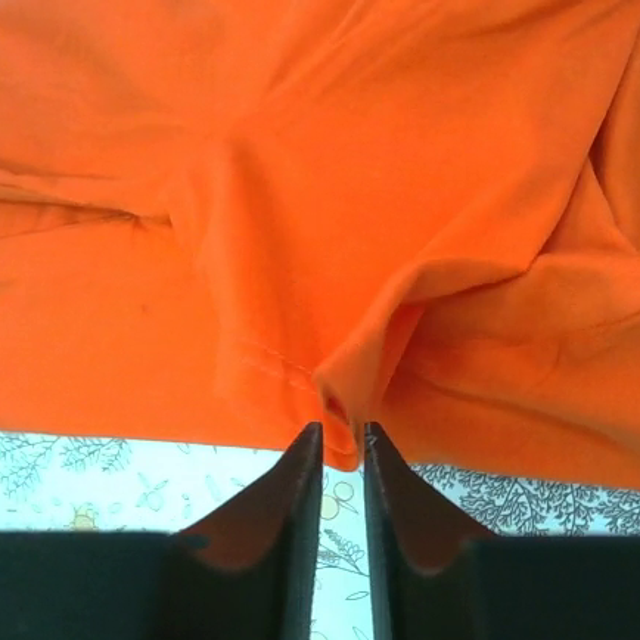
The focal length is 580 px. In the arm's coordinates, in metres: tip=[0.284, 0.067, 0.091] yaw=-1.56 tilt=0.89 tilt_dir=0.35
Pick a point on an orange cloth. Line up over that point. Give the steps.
Orange cloth: at (220, 221)
Where the gripper would land: (413, 405)
Offset right in the image ~ -0.065 m
Offset up in the image ~ 0.066 m
Image right, in the arm's axes = (cos(yaw), sin(yaw)) = (cos(-1.56), sin(-1.56)) = (0.011, -1.000)
Image up, in the arm's axes = (-sin(yaw), cos(yaw)) = (1.000, 0.011)
Move = offset right * image right + offset up * image up = -0.065 * (0.011, -1.000) + 0.066 * (1.000, 0.011) = (0.065, 0.066) m
Target = tip + move = (0.284, 0.067) + (0.065, 0.066) = (0.349, 0.133) m
Distance to move = sqrt(0.065**2 + 0.066**2) = 0.093 m
Lined up already (within 0.02 m)? 0.093 >= 0.02, so no
